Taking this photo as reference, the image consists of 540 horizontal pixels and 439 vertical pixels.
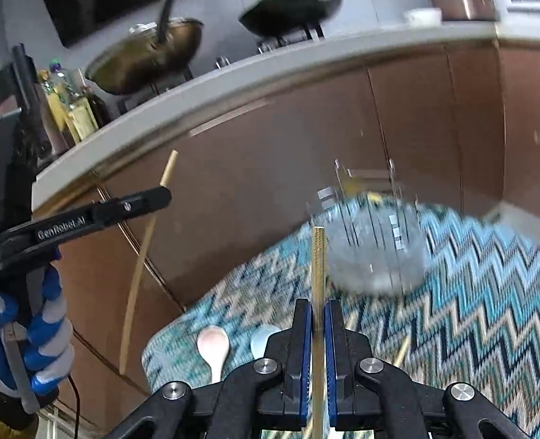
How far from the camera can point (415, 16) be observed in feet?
3.057

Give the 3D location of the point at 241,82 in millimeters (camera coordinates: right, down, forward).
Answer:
(-55, -235, 468)

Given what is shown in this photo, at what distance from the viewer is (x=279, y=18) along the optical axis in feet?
2.167

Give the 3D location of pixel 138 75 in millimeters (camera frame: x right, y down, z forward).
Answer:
(-328, -340, 594)

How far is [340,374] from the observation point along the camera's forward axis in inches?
2.85

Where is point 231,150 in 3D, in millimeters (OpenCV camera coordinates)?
(-71, -122, 515)

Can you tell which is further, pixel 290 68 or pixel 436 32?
pixel 436 32

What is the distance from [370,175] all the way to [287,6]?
0.497 metres

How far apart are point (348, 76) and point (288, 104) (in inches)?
5.75

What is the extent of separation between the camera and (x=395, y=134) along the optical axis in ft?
2.056

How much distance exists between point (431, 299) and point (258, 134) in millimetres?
396

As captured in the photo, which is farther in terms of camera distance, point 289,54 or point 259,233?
point 259,233

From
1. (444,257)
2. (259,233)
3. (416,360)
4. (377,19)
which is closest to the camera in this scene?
(416,360)

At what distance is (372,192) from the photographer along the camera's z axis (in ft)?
2.177

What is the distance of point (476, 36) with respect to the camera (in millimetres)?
587

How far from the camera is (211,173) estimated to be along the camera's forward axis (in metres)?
0.517

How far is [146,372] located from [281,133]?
48.7 cm

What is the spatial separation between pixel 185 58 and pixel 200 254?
48.7cm

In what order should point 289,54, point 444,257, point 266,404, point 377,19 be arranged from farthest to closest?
point 377,19, point 289,54, point 444,257, point 266,404

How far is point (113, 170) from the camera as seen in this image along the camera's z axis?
450mm

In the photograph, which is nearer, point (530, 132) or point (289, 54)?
point (289, 54)

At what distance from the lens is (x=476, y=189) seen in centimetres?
83.1

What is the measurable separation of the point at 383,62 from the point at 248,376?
0.659 m
